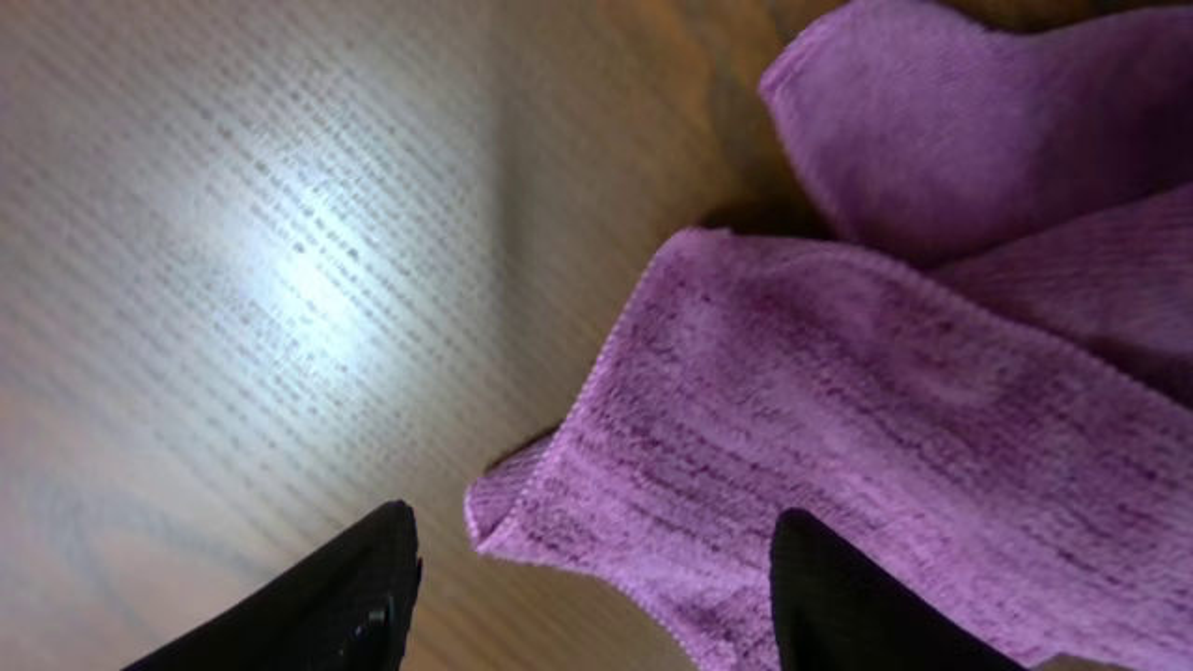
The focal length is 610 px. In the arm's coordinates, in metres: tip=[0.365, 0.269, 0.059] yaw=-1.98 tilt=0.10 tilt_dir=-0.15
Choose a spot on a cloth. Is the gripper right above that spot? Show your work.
Cloth: at (946, 407)
Where the gripper would land: (597, 404)
Gap right in the picture ≈ 0.077 m
Gap up in the picture ≈ 0.005 m
Picture right, in the arm's axes = (cos(yaw), sin(yaw)) = (cos(-1.98), sin(-1.98)) = (-0.398, -0.917)
Picture up, in the arm's axes = (-sin(yaw), cos(yaw)) = (0.917, -0.398)
Move = gap right × picture right + gap up × picture up = 0.077 × (-0.398, -0.917) + 0.005 × (0.917, -0.398) = (-0.026, -0.073) m
Target = tip + move = (0.365, 0.269) + (-0.026, -0.073) = (0.339, 0.196) m
Length of the move = √((-0.026)² + (-0.073)²) = 0.077 m
Lined up (within 0.02 m)? 0.077 ≥ 0.02, so no
